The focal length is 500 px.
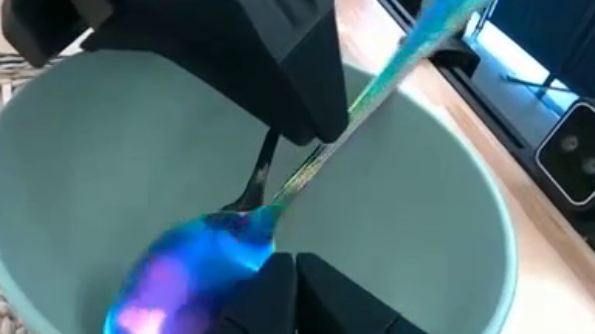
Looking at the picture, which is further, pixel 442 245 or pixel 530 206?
pixel 530 206

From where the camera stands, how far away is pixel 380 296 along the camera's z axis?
17.5 cm

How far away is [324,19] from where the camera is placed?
0.467 feet

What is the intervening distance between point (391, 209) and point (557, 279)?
11.9 centimetres

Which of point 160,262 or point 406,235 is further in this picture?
point 406,235

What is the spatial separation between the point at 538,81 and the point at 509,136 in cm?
227.7

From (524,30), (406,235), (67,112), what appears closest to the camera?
(67,112)

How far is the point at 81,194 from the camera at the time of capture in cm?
16.8

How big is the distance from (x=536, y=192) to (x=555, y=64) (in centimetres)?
232.1

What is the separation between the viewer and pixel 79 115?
0.535ft

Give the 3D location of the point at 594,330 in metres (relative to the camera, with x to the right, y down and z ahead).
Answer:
(0.132, 0.073, 0.231)

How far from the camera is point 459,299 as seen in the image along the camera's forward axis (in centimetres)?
14.6

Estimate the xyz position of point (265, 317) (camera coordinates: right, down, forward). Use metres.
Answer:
(-0.005, 0.022, 0.073)

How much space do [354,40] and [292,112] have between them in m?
0.269

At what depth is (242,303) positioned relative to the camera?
7.8 centimetres

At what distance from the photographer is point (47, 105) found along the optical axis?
148 mm

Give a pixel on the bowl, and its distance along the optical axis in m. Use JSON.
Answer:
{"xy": [419, 218], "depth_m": 0.177}

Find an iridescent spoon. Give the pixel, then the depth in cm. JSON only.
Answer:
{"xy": [163, 288], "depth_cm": 14.7}

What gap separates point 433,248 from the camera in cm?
16.7
